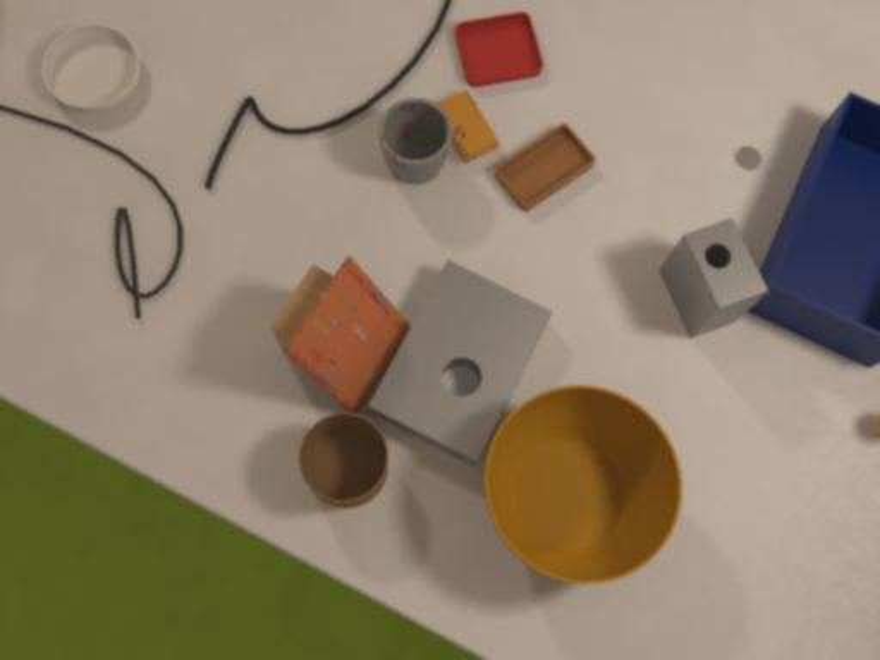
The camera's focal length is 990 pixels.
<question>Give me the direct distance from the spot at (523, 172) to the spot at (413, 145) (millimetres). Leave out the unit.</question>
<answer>94</answer>
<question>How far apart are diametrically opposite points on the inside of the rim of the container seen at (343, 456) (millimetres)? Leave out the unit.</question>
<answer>62</answer>
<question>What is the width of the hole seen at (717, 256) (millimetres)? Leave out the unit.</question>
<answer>20</answer>
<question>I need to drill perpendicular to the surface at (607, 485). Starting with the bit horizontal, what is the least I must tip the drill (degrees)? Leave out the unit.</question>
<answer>90</answer>
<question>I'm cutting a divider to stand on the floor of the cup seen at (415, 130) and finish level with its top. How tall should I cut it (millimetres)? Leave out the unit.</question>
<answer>47</answer>
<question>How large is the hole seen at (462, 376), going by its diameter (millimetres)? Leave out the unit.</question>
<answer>30</answer>
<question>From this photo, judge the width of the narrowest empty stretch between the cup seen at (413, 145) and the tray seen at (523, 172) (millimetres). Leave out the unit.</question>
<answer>41</answer>
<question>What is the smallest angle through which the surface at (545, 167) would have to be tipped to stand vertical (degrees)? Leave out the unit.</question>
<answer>90</answer>
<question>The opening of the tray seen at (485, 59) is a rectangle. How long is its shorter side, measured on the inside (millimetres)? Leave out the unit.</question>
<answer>56</answer>
